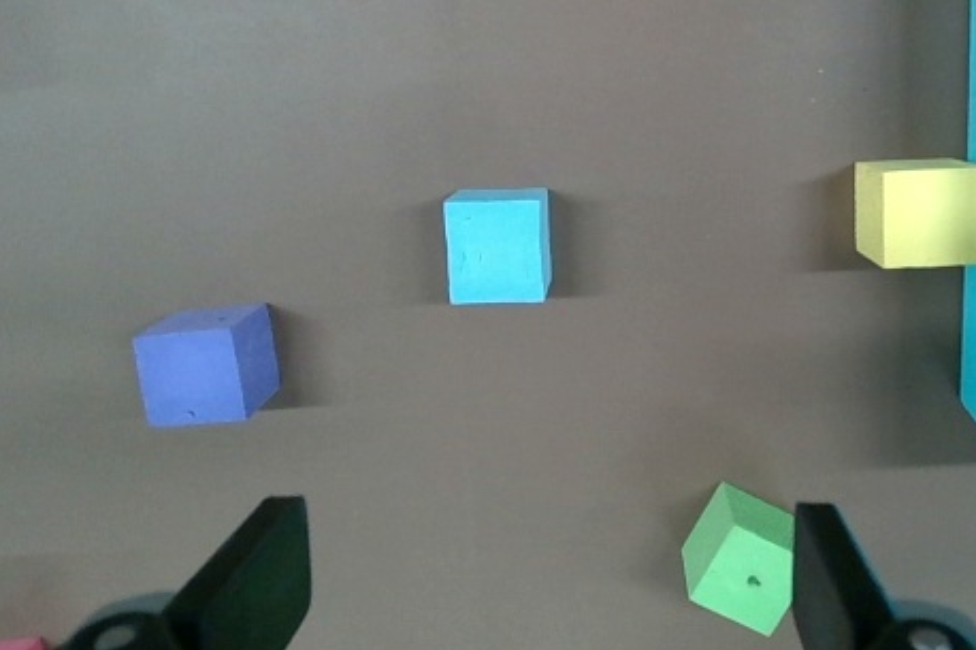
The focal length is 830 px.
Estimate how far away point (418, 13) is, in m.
0.526
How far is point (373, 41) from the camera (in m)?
0.528
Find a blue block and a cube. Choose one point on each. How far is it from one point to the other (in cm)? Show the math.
Blue block: at (207, 361), depth ≈ 50.3 cm
Cube: at (921, 212), depth ≈ 48.7 cm
Gap in the image plane ≈ 44.0 cm
Depth gap = 50.3 - 48.7 = 1.6 cm
Total distance = √(gap in the image plane² + depth gap²) = √(44.0² + 1.6²) = 44.0 cm
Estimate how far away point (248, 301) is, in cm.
55.7
